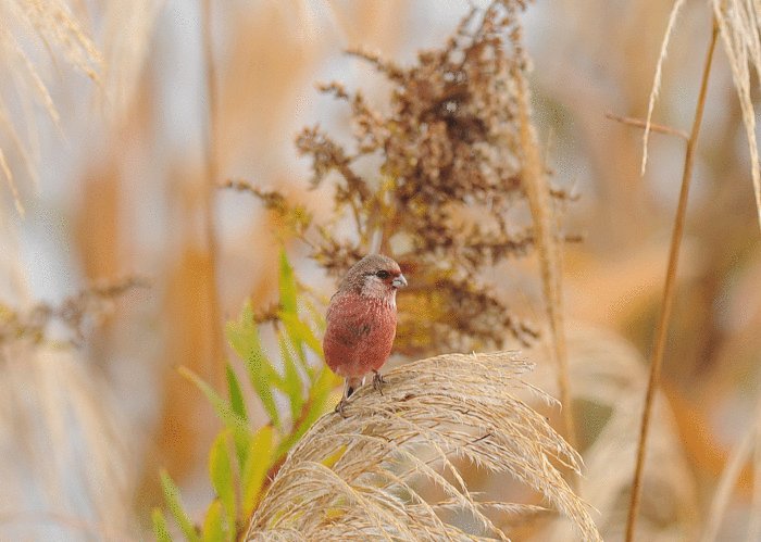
how far away is the green leaf at (256,361) from the camera in this shot
A) 12.0 cm
B) 22.7 cm
C) 42.9 cm
C
Between pixel (537,435) and pixel (493,39), which is nearer the lens?
A) pixel (537,435)
B) pixel (493,39)
A
the camera and the plant stem at (545,251) less than 30 cm apart?
A) No
B) Yes
A
